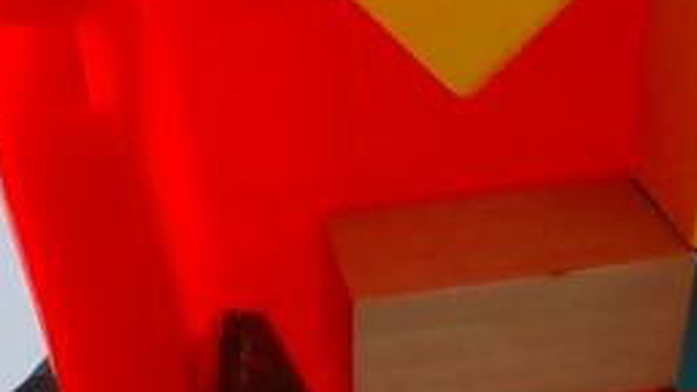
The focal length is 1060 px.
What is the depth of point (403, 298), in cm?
18.3
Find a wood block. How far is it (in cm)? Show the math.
Location: (501, 301)
Edges: (354, 323), (693, 274)
Size in the image = √((693 − 354)² + (323 − 274)²) = 343 px
True size ≈ 6.2 cm
Distance = focal length × true size / size in the image = 1060 × 6.2 / 343 = 19.2 cm
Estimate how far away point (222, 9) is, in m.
0.177
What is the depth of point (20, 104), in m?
0.071
